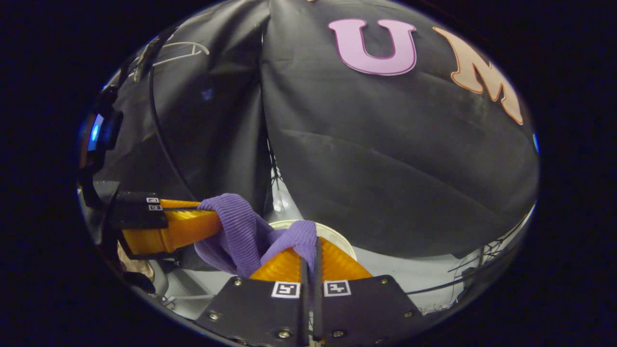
Along the camera's viewing axis, the surface at 365,76 is 13.7 inches out.
The surface at 251,238 sits 5.3 inches from the camera.
The photo places the surface at 391,135 at a depth of 16.2 inches.
Of the surface at 219,265 and the surface at 347,72, the camera is farther from the surface at 347,72.
Of the surface at 338,84 and the surface at 389,260, the camera is farther from the surface at 389,260.
As the crow flies, the surface at 347,72 to the surface at 365,76 is 2.4 inches.
Taking depth into account, the surface at 338,84 and the surface at 219,265 are 22.6 inches apart.
